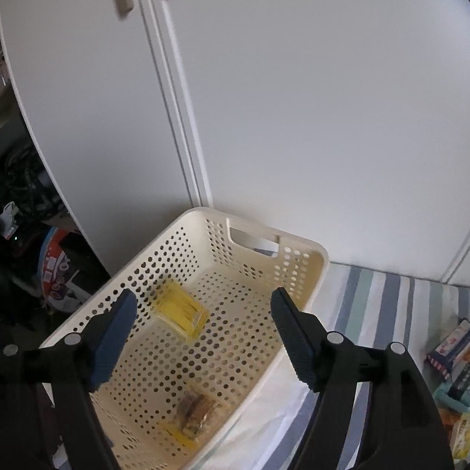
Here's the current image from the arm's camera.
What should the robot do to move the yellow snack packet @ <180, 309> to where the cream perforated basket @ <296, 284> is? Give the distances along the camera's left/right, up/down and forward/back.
right 0.143 m, up 0.039 m and back 0.035 m
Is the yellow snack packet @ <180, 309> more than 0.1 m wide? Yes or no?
no
